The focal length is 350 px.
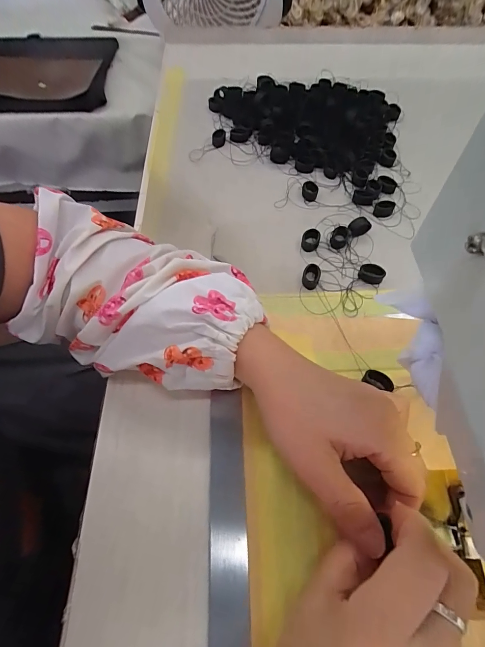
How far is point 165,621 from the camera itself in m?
0.191

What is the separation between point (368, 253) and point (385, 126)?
206 mm

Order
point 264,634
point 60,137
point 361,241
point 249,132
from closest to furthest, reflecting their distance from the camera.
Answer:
1. point 264,634
2. point 361,241
3. point 249,132
4. point 60,137

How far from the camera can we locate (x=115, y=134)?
565 millimetres

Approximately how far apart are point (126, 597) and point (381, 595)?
143 mm

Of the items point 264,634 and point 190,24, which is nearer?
point 264,634

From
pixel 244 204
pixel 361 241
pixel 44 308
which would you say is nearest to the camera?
pixel 44 308

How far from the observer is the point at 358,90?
0.466m

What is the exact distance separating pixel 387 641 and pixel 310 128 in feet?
1.400

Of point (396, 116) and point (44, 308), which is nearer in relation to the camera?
point (44, 308)

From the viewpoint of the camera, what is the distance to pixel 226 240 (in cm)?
33.0

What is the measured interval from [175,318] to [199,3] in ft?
2.017

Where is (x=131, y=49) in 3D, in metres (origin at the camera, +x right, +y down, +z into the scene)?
(-0.223, -0.552, 0.710)

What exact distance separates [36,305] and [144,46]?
713mm

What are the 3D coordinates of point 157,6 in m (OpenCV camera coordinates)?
(-0.139, -0.517, 0.574)

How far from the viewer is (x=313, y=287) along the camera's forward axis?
297 mm

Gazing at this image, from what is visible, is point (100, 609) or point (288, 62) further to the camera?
point (288, 62)

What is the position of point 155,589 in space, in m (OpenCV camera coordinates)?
(-0.049, 0.151, 0.200)

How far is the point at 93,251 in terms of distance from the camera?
0.239 metres

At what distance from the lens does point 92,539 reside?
0.212 meters

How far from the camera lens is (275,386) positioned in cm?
19.9

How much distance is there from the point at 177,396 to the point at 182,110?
35.5 centimetres

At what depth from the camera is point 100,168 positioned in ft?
2.103
